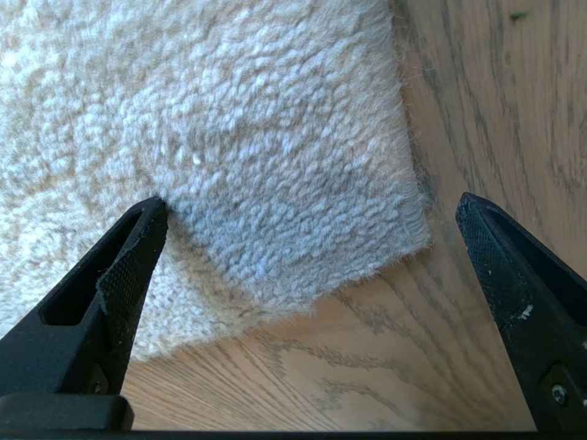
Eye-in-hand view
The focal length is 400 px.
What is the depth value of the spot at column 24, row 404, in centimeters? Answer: 5.9
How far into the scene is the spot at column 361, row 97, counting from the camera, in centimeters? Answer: 11.4
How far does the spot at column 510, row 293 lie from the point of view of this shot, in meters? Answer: 0.097
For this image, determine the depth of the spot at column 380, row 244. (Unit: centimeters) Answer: 14.5
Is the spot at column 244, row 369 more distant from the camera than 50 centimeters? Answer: no
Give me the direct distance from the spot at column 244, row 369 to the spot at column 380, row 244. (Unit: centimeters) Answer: 14.0
